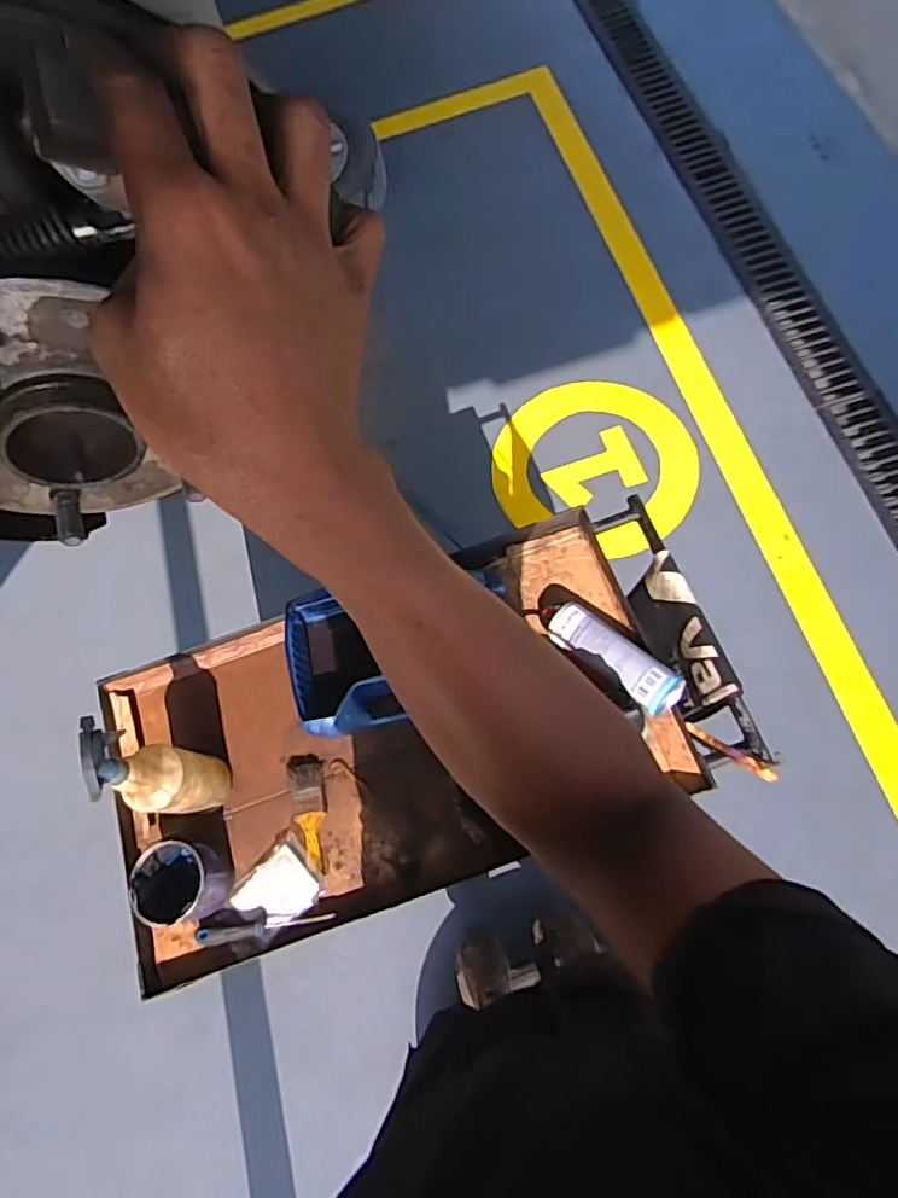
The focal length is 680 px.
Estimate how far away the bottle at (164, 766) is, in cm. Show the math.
Opposite edges: (78, 744), (230, 793)
Actual span parallel to the image plane ≈ 20.9 cm
Apparent span = sqrt((230 - 78)^2 + (793 - 744)^2) = 160 px
Depth = focal length * actual span / apparent span = 680 * 20.9 / 160 = 88.8 cm
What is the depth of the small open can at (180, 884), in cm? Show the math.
Opposite edges: (128, 882), (233, 882)
Actual span parallel to the image plane ≈ 14.3 cm
Apparent span = 233 - 128 = 105 px
Depth = focal length * actual span / apparent span = 680 * 14.3 / 105 = 92.6 cm
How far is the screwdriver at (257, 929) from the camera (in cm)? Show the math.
Opposite edges: (198, 927), (331, 921)
Actual span parallel to the image plane ≈ 18.2 cm
Apparent span = sqrt((331 - 198)^2 + (927 - 921)^2) = 133 px
Depth = focal length * actual span / apparent span = 680 * 18.2 / 133 = 93.1 cm
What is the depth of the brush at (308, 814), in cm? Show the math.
Opposite edges: (311, 754), (319, 874)
Actual span parallel to the image plane ≈ 17.4 cm
Apparent span = sqrt((319 - 311)^2 + (874 - 754)^2) = 120 px
Depth = focal length * actual span / apparent span = 680 * 17.4 / 120 = 98.6 cm
